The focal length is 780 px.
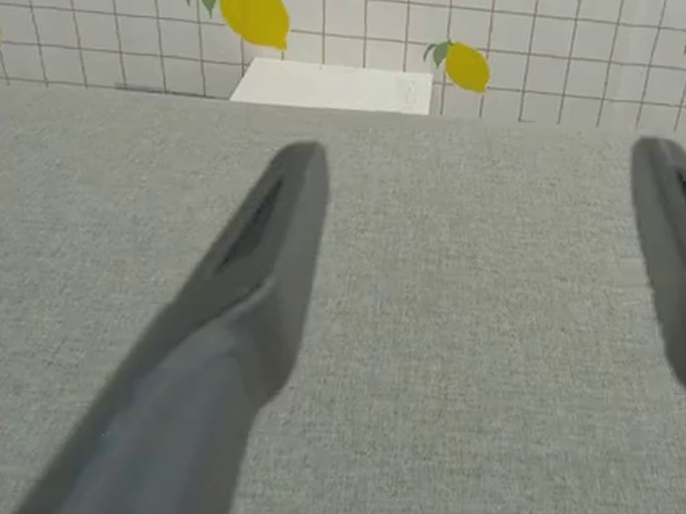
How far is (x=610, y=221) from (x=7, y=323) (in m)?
0.242

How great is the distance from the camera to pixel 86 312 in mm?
297

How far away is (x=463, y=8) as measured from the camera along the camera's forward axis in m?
0.866

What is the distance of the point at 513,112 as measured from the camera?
93.9 cm

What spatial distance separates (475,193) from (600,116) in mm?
634

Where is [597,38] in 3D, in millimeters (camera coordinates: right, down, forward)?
(297, -256, 864)

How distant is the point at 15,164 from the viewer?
380 mm

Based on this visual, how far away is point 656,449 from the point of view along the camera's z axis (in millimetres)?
246

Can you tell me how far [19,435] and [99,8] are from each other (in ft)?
2.596

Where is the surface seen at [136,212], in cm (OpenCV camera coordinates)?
(-8.8, -2.1, 34.6)

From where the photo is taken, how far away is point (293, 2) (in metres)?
0.893

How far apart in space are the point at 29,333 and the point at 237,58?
71.6 centimetres

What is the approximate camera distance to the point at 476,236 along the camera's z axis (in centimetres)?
33.0

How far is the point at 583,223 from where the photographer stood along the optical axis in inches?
13.36

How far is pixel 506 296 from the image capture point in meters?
0.299

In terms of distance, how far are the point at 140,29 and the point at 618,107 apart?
593mm

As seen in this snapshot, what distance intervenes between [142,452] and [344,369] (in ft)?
0.668

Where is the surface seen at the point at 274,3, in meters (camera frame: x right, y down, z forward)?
(-0.084, -0.299, 0.900)
